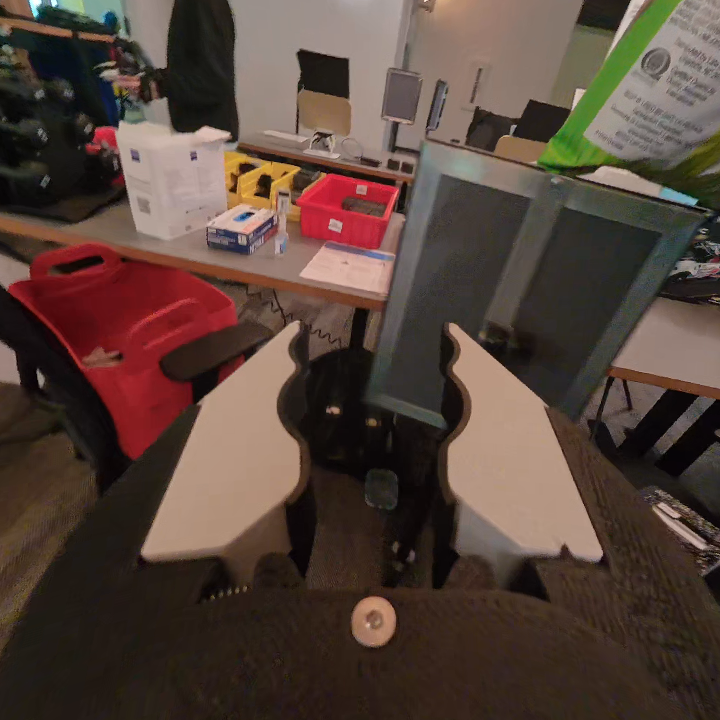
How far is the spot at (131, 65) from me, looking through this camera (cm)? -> 202.6
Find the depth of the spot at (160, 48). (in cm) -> 451.3
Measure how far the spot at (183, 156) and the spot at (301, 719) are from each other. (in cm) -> 116.3
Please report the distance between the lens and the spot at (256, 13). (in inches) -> 177.7
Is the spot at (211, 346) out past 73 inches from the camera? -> No.
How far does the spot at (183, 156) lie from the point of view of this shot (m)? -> 0.972
